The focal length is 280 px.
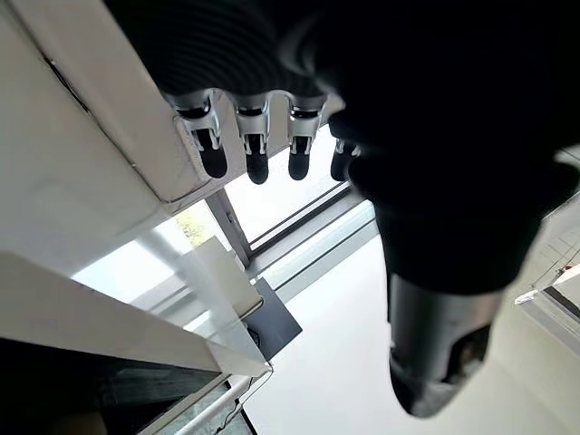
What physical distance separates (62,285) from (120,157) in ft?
2.116

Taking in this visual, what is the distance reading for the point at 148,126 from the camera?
68.5 cm

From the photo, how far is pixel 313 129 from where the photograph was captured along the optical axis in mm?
146

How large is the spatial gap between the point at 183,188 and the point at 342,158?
81.2 cm

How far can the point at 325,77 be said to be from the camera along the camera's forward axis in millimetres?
60

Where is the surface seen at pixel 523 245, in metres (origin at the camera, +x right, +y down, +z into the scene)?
(0.050, 0.003, 0.061)

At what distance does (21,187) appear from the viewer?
0.494 ft

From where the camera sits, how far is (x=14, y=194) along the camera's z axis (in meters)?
0.139

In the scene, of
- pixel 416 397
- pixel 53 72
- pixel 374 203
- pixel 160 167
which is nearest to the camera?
pixel 374 203

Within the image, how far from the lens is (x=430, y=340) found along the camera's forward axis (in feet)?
0.239

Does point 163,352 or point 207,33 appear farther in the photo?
point 163,352

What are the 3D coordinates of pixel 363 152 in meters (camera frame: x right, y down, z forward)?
(0.015, -0.017, 0.061)

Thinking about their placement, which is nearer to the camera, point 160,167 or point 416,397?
point 416,397

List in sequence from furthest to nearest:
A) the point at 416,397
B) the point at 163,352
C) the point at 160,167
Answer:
the point at 160,167
the point at 163,352
the point at 416,397

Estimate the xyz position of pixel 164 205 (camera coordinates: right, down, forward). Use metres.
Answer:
(-0.397, -0.085, 0.878)

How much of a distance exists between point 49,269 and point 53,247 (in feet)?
0.072

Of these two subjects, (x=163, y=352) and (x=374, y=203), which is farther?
(x=163, y=352)

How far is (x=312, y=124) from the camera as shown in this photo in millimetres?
141

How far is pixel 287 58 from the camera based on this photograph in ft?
0.212

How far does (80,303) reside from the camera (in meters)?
0.147

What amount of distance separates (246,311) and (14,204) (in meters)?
0.948

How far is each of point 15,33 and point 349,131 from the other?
66.2 cm

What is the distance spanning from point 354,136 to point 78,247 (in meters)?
0.176
